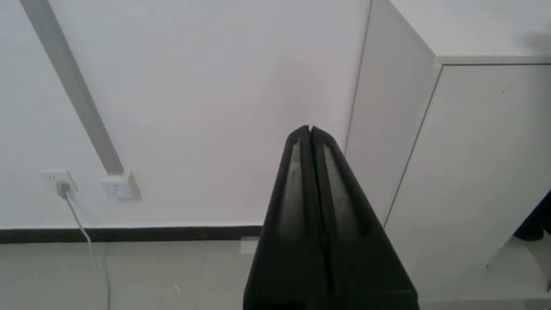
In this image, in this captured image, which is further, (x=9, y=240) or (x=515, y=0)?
(x=9, y=240)

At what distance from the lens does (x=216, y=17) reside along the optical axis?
22.44 inches

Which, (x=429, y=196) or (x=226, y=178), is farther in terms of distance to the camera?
(x=226, y=178)

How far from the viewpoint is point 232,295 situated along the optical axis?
0.918 m

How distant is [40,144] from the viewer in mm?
770

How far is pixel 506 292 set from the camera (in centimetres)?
78.2

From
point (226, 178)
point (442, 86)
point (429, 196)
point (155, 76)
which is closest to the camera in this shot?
point (442, 86)

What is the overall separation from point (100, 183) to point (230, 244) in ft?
1.332

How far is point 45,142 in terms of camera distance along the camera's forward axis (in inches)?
30.10

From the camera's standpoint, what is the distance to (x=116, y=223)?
38.46 inches

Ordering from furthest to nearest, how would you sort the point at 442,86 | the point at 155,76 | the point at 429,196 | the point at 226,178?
the point at 226,178 > the point at 155,76 > the point at 429,196 > the point at 442,86

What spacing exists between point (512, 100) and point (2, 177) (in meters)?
1.085

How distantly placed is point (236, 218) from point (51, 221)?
21.30 inches

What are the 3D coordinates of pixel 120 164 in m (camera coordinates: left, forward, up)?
(0.378, 0.806, -0.024)

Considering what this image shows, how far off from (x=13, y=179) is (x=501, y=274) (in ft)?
4.150

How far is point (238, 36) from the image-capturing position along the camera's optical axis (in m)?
0.594

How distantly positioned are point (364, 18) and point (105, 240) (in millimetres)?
966

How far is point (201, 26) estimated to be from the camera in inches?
22.85

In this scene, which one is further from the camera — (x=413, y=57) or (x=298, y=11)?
(x=298, y=11)

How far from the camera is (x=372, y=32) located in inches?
21.29

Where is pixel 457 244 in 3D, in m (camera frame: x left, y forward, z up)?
(-0.327, 0.580, -0.161)

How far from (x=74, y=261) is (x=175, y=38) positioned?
78.5 cm

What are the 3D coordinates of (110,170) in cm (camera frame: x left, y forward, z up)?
(40.0, 80.1, -3.8)
